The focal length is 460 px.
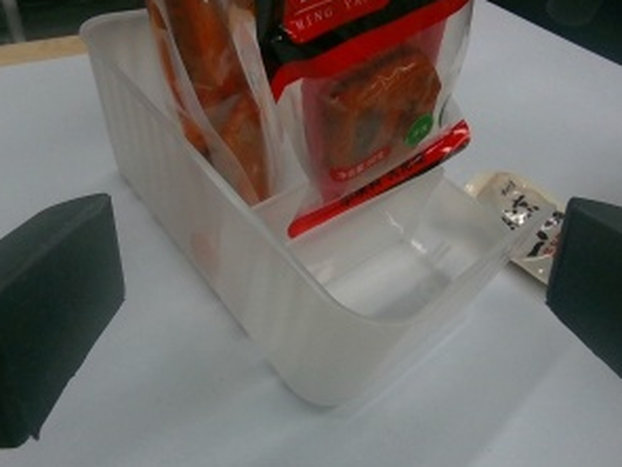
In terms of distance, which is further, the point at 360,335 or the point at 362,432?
the point at 362,432

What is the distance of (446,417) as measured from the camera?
8.69 inches

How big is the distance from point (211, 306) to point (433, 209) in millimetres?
140

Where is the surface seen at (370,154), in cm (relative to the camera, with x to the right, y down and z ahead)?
(2.6, -3.4, 19.7)

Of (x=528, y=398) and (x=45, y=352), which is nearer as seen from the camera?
(x=45, y=352)

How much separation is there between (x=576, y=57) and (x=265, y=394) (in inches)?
23.26

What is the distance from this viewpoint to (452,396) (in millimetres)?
229

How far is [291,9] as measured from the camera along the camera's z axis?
0.461 ft

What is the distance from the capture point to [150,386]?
0.675 feet

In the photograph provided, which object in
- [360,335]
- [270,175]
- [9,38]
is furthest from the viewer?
[9,38]

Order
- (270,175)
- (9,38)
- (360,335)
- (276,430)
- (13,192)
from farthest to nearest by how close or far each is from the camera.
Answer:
1. (9,38)
2. (13,192)
3. (270,175)
4. (276,430)
5. (360,335)

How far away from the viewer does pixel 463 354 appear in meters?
0.25

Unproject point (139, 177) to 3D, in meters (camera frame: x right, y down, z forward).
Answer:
(-0.099, -0.032, 0.260)

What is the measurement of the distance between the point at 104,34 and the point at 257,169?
0.12 m

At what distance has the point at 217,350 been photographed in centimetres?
22.3

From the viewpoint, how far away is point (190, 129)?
0.603ft

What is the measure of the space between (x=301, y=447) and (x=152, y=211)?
15.6cm

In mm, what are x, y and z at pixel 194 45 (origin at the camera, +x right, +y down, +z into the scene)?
(-45, -72, 172)

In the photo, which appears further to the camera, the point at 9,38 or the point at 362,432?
the point at 9,38

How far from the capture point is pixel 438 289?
275mm

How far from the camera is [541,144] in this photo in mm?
415

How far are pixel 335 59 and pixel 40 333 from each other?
0.13m

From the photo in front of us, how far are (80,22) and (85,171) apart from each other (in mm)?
1898
